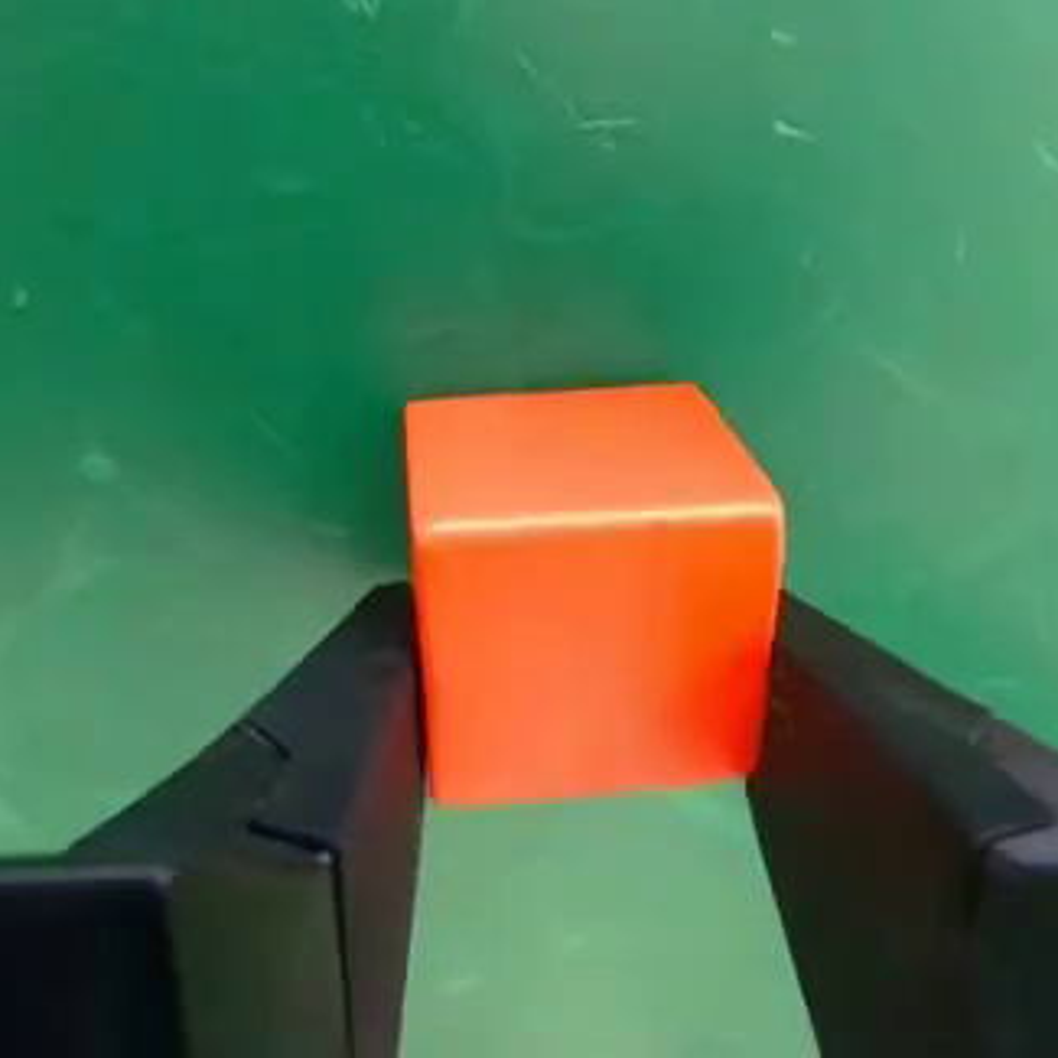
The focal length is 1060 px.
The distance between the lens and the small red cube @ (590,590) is 8.9 cm.
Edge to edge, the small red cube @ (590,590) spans 3.2 cm.
